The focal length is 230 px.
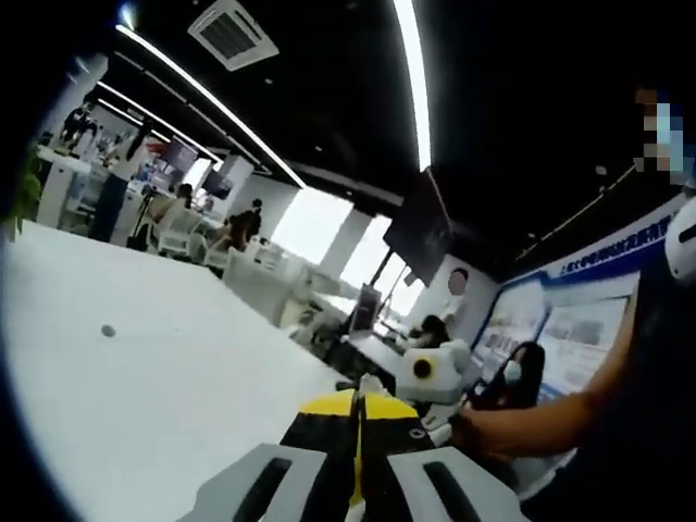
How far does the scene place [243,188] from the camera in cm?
549.9

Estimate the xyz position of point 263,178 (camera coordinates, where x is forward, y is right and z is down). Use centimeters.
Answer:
(545.0, -262.3, -285.7)

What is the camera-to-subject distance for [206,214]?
2.96 metres

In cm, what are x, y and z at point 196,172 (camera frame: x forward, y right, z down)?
(449.4, -439.1, -298.5)

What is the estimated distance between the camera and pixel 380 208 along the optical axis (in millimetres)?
4724

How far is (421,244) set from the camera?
100.0 centimetres

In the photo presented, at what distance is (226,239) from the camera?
2.46 meters

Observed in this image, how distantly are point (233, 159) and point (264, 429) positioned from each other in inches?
254.52

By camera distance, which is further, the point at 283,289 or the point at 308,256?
the point at 308,256

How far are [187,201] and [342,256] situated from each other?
3348 mm

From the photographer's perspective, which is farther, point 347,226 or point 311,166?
point 347,226

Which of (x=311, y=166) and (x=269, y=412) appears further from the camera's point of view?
(x=311, y=166)

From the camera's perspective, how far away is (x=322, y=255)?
4966 mm

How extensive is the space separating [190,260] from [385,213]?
151.60 inches

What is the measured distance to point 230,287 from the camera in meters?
1.08

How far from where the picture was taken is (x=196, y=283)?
0.81m

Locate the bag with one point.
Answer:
(357, 479)

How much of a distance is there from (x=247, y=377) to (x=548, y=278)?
307.6 cm
